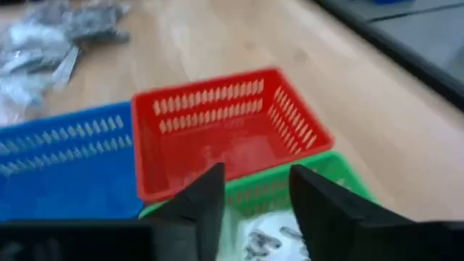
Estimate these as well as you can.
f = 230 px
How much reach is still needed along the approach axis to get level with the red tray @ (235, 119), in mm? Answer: 164 millimeters.
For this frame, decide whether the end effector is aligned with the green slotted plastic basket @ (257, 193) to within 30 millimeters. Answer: nope
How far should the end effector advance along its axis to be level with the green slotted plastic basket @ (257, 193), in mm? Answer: 53 millimeters or so.
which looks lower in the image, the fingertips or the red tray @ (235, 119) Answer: The fingertips are lower in the image.
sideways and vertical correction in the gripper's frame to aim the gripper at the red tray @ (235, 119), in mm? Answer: Move 8 millimeters to the left and 27 millimeters down.
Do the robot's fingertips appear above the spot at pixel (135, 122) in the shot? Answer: Nope.
